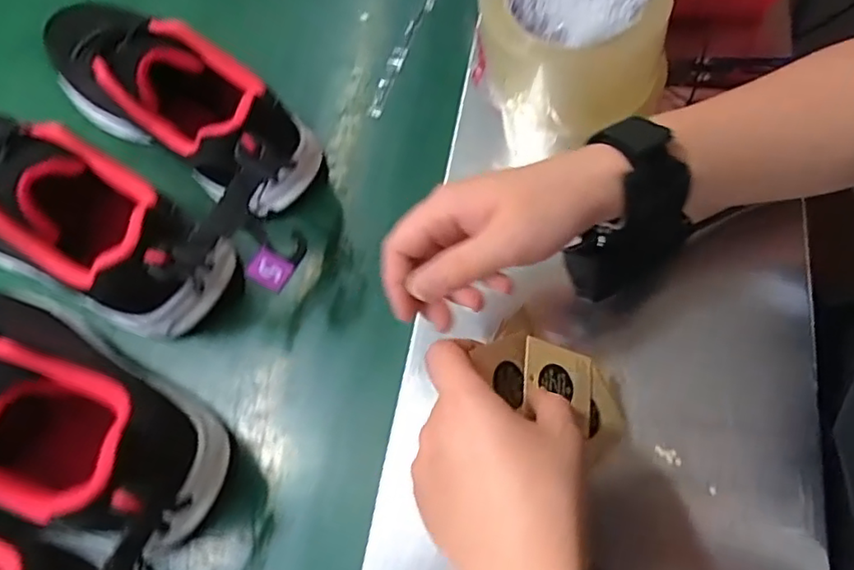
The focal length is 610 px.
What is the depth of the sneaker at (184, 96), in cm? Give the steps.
Edges: (52, 15), (310, 188)
Real size across the line of sight ~ 22.7 cm
Size in the image = sqrt((310 - 52)**2 + (188 - 15)**2) = 311 px
Depth = focal length * real size / size in the image = 610 * 22.7 / 311 = 44.5 cm
